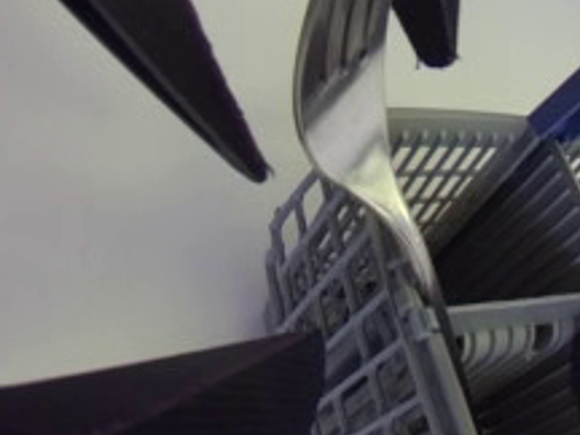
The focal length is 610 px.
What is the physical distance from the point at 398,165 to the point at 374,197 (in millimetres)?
70

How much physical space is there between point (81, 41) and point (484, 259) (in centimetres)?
23.4

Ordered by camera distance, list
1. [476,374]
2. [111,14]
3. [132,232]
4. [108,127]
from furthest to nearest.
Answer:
[108,127] → [132,232] → [476,374] → [111,14]

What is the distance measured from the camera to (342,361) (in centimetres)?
17.6

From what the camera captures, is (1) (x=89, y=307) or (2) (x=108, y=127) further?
(2) (x=108, y=127)

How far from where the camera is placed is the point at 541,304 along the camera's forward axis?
6.40 inches

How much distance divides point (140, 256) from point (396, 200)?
15.6 cm

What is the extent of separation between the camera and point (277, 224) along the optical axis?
21.6cm

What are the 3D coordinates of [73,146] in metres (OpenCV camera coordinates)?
(-0.103, -0.031, 0.273)

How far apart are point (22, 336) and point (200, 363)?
0.16 meters

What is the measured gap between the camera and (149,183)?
27.6 centimetres

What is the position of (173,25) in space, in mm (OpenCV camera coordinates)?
(-21, -32, 101)

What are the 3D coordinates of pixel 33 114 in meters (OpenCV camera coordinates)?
(-0.126, -0.046, 0.275)

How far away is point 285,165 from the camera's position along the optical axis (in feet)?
1.01

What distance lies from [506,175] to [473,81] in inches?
8.60

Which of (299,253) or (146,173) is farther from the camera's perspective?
(146,173)

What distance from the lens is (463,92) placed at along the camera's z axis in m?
0.39

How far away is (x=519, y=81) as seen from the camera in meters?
0.42

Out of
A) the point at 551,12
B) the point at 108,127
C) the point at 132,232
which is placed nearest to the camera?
the point at 132,232

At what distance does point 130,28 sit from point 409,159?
4.53 inches

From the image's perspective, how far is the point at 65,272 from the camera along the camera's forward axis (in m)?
0.24

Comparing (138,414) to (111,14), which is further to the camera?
(111,14)

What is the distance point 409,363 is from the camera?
141 mm
